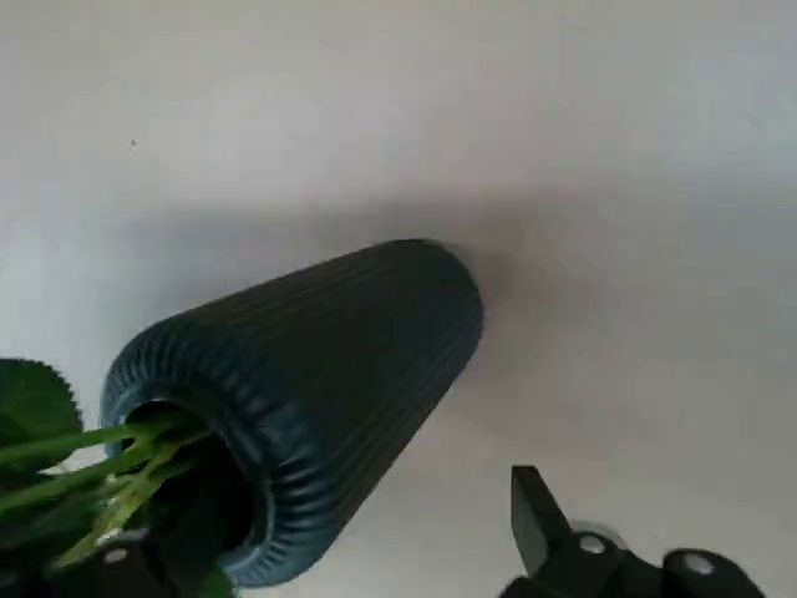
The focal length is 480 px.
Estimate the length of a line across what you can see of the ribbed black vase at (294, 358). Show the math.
Physical size: about 8.2 cm
Opposite edges: (239, 293), (386, 468)
Apparent size = sqrt((386 - 239)^2 + (468 - 293)^2) = 229 px
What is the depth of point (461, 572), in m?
0.36
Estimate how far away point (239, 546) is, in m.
0.14
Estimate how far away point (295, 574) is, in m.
0.15
